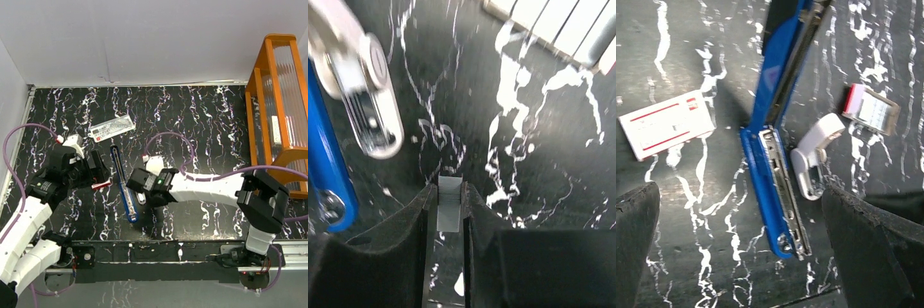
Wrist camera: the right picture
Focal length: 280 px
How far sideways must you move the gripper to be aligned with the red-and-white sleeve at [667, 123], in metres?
Maybe 0.062 metres left.

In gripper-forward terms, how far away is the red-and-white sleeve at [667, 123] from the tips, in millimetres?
Approximately 85 millimetres.

